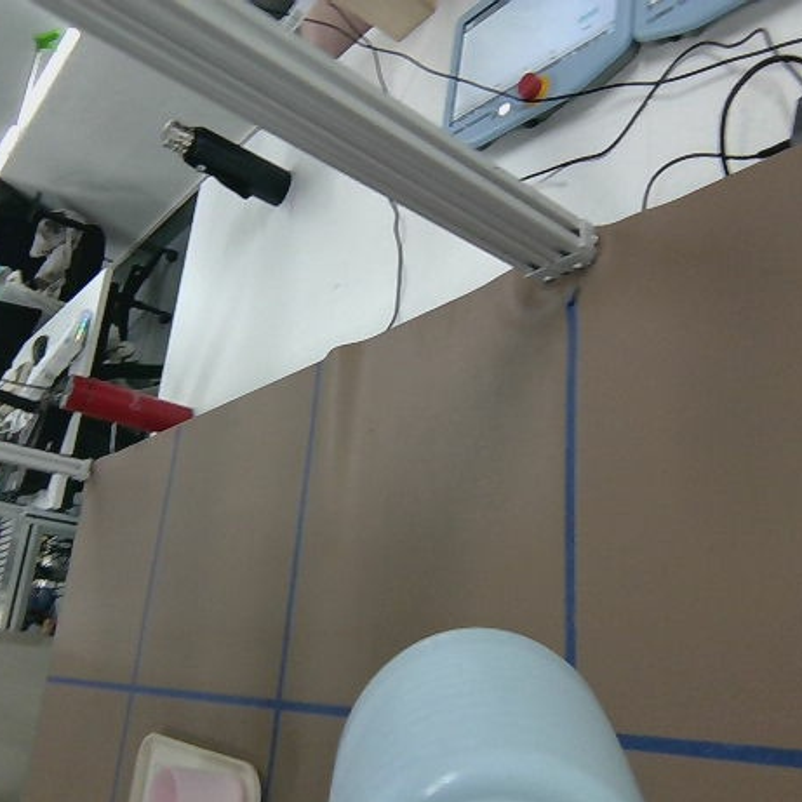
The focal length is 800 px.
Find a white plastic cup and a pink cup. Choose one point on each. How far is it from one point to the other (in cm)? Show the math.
White plastic cup: pixel (477, 735), depth: about 14.1 cm
Pink cup: pixel (190, 801), depth: about 80.5 cm
Gap across the image: about 41.0 cm
Depth gap = 80.5 - 14.1 = 66.4 cm
Total distance = sqrt(gap across the image^2 + depth gap^2) = sqrt(41.0^2 + 66.4^2) = 78.0 cm
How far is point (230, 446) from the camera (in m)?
1.126
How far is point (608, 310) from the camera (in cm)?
65.4
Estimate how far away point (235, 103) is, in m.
0.515
